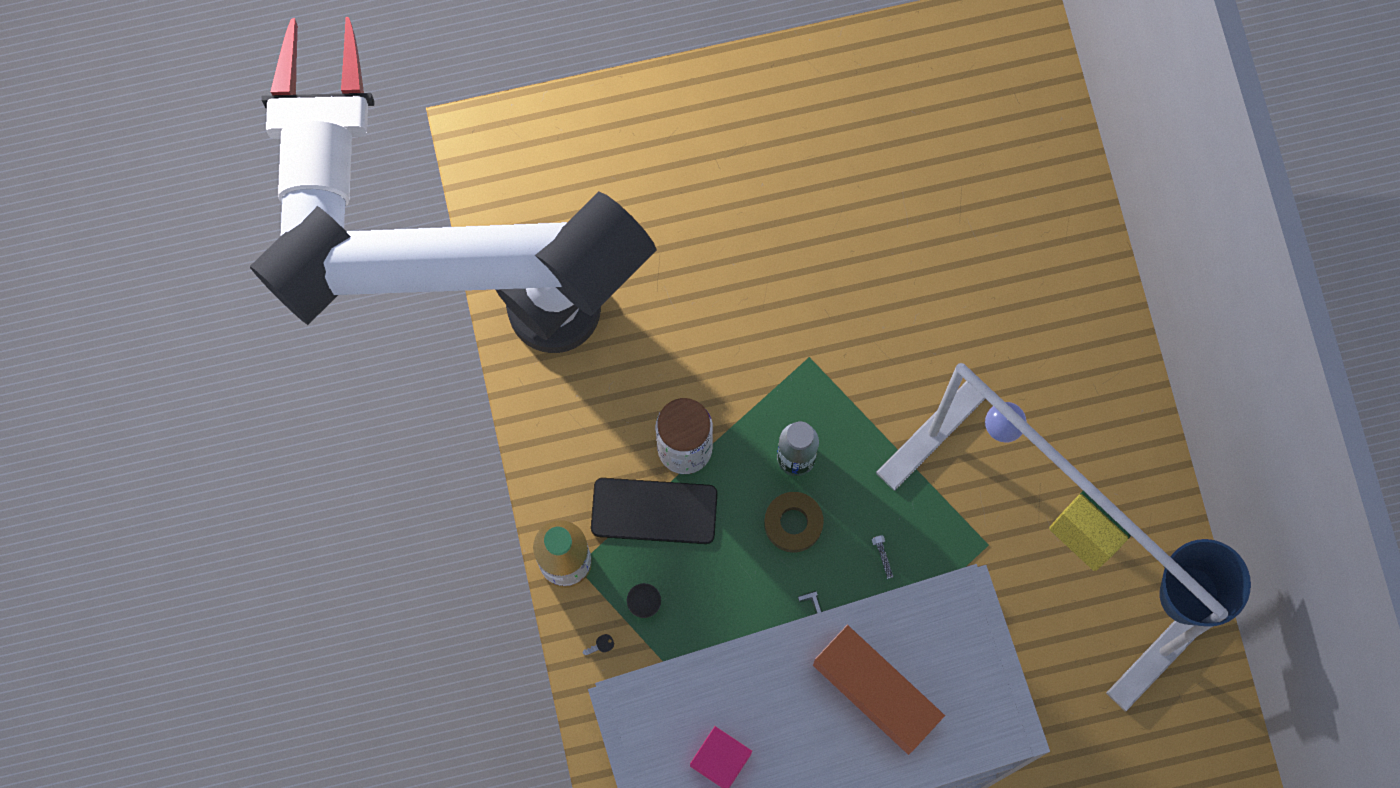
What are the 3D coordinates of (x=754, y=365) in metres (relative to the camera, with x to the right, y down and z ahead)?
(0.064, -0.034, 2.861)

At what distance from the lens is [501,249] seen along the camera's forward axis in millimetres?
2401

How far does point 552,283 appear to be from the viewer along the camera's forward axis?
2.409 m

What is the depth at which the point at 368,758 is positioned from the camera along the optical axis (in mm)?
3677

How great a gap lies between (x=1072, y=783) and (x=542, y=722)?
114.9 cm

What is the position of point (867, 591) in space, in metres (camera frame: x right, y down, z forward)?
(0.193, 0.228, 2.799)

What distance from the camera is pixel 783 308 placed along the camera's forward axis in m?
2.877

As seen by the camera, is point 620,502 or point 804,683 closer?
point 804,683

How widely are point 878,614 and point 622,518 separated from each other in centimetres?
65.4

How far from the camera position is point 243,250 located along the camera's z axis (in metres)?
3.857

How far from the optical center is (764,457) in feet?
9.300

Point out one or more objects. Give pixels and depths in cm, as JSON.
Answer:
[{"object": "bottle", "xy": [562, 553], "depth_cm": 266.0}]

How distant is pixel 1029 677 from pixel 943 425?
0.307 metres

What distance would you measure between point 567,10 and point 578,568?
148.4 cm

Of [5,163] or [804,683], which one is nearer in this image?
[804,683]

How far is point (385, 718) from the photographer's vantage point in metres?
3.691

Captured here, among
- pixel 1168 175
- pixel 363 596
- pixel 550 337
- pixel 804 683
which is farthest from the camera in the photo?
pixel 363 596

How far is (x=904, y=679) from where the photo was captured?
2145 mm
